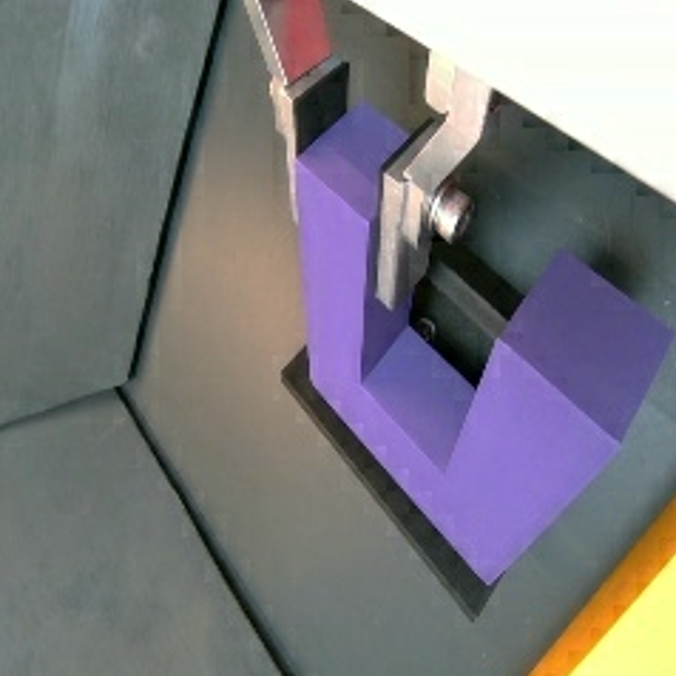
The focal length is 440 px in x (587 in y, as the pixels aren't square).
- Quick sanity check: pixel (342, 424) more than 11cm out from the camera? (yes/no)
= Yes.
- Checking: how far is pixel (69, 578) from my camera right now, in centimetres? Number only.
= 32.1
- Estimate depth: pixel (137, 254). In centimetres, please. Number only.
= 32.0
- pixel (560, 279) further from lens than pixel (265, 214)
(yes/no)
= No.
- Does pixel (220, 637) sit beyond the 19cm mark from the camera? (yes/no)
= Yes.
